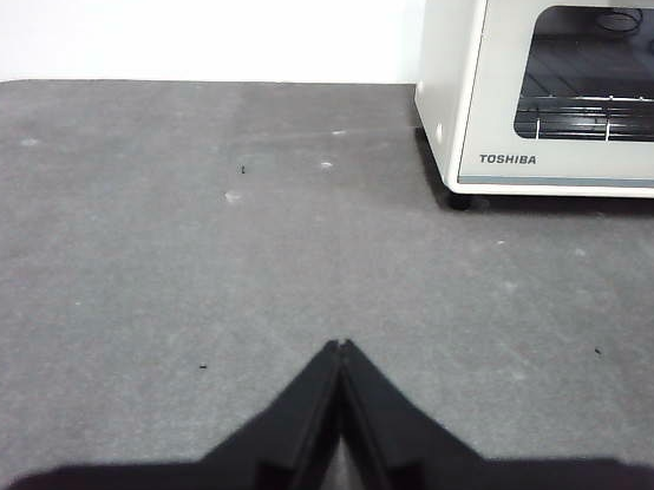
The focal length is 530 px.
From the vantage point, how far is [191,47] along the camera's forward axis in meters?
0.668

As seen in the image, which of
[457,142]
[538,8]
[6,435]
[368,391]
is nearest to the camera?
[368,391]

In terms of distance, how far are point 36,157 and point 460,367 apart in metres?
0.415

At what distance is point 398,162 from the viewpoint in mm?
496

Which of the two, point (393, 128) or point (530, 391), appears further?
point (393, 128)

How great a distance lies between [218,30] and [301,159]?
0.265 metres

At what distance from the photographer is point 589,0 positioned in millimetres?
326

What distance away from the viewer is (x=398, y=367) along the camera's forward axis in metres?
0.283

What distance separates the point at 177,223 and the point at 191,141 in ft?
0.511

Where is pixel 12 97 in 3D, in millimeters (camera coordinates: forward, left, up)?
(625, 359, 169)

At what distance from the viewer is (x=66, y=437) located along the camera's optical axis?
24.5 cm

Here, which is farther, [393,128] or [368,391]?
[393,128]

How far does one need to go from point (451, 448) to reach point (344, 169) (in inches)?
16.25

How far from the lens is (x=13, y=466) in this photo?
23.2 cm

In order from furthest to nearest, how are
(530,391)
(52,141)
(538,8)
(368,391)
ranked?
1. (52,141)
2. (538,8)
3. (530,391)
4. (368,391)

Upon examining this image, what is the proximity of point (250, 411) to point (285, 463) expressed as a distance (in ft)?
0.626

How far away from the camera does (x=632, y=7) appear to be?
32.8cm

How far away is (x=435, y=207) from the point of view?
16.89 inches

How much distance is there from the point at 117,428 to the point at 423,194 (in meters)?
0.293

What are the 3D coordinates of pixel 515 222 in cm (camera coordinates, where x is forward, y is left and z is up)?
(41.0, -14.5, 1.7)

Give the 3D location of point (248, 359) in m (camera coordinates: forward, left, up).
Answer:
(0.287, 0.042, -0.061)

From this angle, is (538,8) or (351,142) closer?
(538,8)

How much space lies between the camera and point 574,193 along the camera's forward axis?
396mm
